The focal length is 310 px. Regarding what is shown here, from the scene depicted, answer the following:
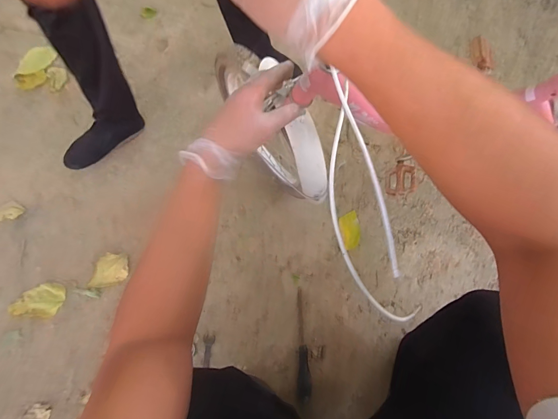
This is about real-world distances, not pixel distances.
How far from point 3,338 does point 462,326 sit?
1.075 meters

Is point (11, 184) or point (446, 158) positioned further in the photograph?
point (11, 184)

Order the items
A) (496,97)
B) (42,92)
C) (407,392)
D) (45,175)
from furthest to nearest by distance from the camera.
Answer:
(42,92), (45,175), (407,392), (496,97)

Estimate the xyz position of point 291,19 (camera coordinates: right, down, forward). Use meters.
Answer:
(0.010, -0.126, 0.204)

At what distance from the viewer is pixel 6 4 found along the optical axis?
136.2cm

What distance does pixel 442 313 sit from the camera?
407 millimetres

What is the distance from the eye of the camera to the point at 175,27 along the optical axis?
3.897 ft

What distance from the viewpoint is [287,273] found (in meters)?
0.810

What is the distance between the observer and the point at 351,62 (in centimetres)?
20.4

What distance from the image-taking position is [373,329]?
29.06 inches

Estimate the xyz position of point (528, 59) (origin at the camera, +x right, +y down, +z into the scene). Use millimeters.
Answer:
(830, -497, 956)

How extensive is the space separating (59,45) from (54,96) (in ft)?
1.535

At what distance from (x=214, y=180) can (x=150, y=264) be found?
11.6 centimetres

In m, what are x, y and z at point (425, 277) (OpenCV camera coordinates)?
(0.385, 0.178, 0.766)

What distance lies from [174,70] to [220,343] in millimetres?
912

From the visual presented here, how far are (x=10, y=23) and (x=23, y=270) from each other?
1.071 meters

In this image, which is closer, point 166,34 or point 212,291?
point 212,291

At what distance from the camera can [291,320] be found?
2.533 feet

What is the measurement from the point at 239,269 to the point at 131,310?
0.493 meters

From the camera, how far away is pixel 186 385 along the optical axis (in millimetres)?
324

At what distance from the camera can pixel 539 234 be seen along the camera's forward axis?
0.609 ft

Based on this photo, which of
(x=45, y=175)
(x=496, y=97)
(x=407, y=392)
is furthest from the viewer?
(x=45, y=175)
